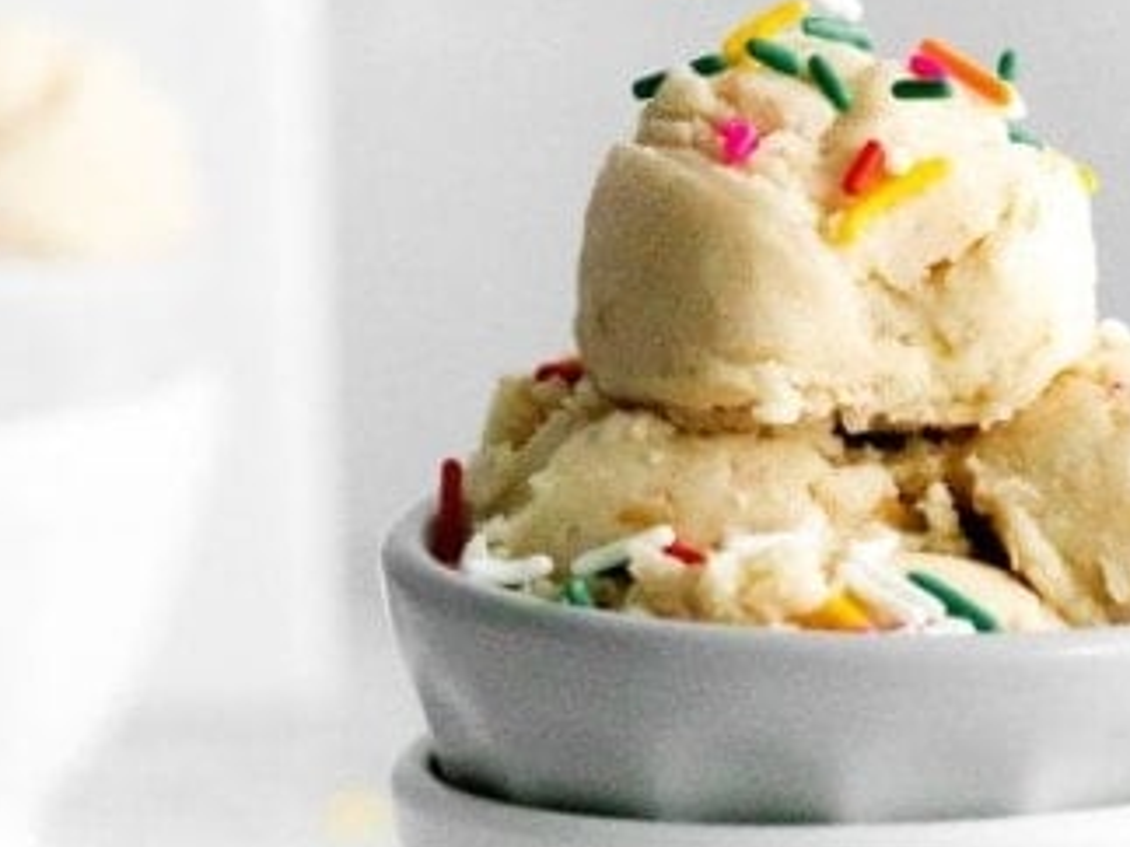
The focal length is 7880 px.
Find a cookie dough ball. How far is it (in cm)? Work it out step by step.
Location: (834, 253)
Opposite edges: (582, 246), (1089, 257)
Size in the image = √((1089 - 582)² + (257 - 246)²) = 507 px
Physical size ≈ 5.4 cm
Distance from the camera = focal length · physical size / size in the image = 7880 · 5.4 / 507 = 83.9 cm
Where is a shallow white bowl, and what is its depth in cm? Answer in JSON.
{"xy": [869, 701], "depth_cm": 80.8}
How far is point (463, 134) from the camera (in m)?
1.43
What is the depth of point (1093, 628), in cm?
81.8
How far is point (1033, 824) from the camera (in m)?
0.81
